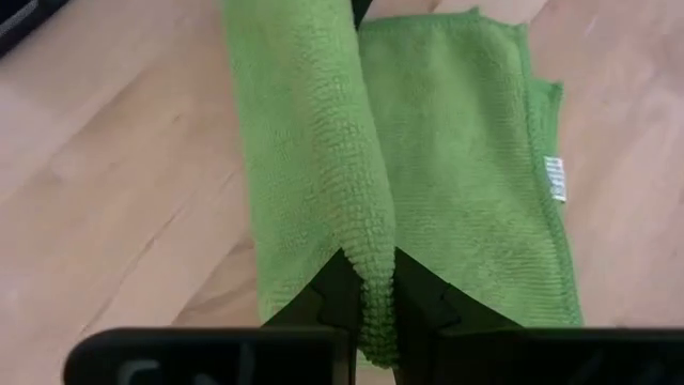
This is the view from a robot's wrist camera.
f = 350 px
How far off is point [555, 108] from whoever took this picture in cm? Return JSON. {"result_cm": 17.5}
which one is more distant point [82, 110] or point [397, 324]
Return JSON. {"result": "point [82, 110]"}
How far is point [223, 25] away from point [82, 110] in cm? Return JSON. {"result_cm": 8.1}
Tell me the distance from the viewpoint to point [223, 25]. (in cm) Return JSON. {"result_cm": 17.9}
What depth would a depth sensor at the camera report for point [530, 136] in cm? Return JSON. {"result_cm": 16.1}
